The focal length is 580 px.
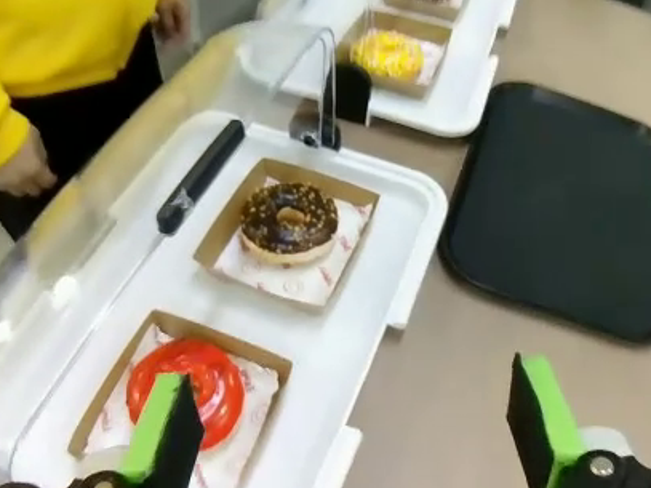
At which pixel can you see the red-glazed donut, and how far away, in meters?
(219, 391), 0.426 meters

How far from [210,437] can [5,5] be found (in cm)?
52.9

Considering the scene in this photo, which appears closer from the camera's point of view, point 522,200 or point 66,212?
point 66,212

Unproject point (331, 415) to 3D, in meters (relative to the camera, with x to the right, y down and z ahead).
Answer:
(0.006, 0.137, 0.451)

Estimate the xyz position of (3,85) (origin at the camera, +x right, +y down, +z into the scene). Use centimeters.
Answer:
(-41.1, -19.8, 64.3)

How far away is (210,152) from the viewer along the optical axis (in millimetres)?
345

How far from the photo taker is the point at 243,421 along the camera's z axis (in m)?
0.442

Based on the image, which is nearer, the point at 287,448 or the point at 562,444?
the point at 562,444

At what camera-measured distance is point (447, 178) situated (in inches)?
24.54

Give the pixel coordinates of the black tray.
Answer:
(573,207)

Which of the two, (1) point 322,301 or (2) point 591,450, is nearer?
(2) point 591,450

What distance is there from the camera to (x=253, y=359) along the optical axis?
0.458 metres

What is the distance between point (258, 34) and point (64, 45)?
13.98 inches

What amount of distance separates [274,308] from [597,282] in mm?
323

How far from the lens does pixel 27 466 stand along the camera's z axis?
0.401m

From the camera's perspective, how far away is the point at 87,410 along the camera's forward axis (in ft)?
1.365

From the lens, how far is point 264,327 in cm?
50.2

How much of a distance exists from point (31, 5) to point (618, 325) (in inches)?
28.76

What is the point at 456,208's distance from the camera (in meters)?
0.589
